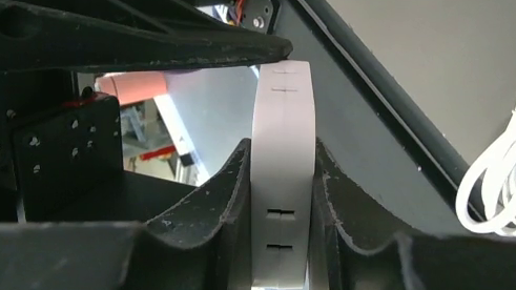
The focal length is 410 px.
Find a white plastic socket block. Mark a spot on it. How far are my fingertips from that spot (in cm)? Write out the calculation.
Where the fingertips would meet: pixel (283, 144), depth ≈ 14.9 cm
White plastic socket block: pixel (284, 124), depth ≈ 10.8 cm
Ahead = object depth − fingertip depth = 10.8 − 14.9 = -4.1 cm
Right of the fingertips ≈ 0.1 cm
Down from the fingertips ≈ -1.1 cm
Straight-line distance = √(ahead² + right² + down²) = √((-4.1)² + 0.1² + (-1.1)²) = 4.2 cm
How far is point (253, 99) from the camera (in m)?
0.556
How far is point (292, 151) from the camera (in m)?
0.104
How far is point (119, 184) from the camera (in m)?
0.167
